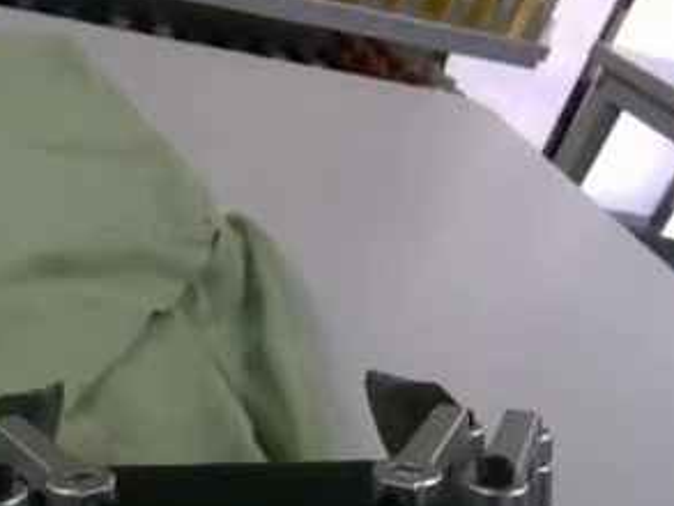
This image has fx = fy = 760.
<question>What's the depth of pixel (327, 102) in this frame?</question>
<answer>Pixel (327, 102) appears at a camera distance of 58.6 cm.</answer>
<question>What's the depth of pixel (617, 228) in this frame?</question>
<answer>Pixel (617, 228) appears at a camera distance of 55.9 cm.</answer>
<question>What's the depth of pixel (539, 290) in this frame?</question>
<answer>Pixel (539, 290) appears at a camera distance of 44.1 cm.</answer>
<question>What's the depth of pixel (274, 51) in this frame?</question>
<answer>Pixel (274, 51) appears at a camera distance of 134.7 cm.</answer>
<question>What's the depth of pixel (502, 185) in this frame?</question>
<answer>Pixel (502, 185) appears at a camera distance of 55.7 cm.</answer>
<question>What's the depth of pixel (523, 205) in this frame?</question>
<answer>Pixel (523, 205) appears at a camera distance of 54.0 cm.</answer>
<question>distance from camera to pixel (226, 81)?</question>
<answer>Pixel (226, 81) sits 55.8 cm from the camera.</answer>
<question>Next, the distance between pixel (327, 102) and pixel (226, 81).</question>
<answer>The 3D distance between pixel (327, 102) and pixel (226, 81) comes to 8.0 cm.</answer>
